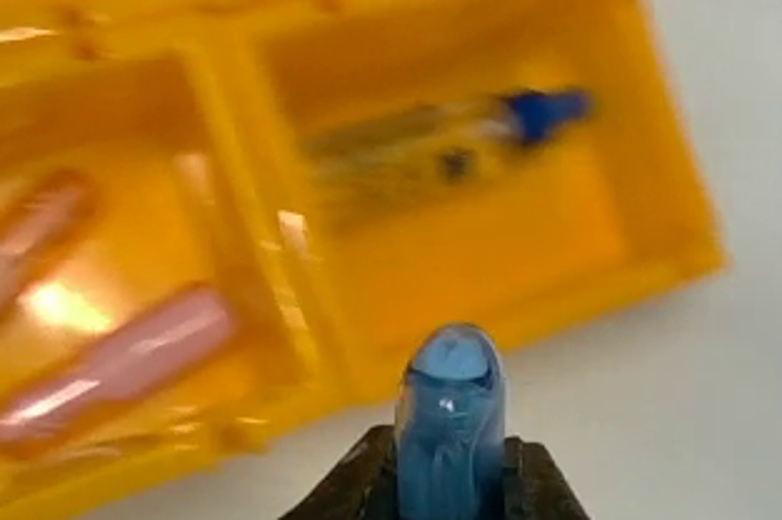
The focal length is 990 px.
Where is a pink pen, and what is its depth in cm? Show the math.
Position in the image: (163, 341)
Edges: (93, 345), (128, 403)
Span in the image = sqrt((128 - 93)^2 + (403 - 345)^2) = 68 px
Actual span: about 2.1 cm
Distance = focal length * actual span / span in the image = 990 * 2.1 / 68 = 30.6 cm
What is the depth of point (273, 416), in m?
0.27
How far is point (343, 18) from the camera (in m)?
0.29
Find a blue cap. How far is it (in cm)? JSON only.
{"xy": [540, 113], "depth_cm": 36.7}
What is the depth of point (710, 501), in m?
0.42
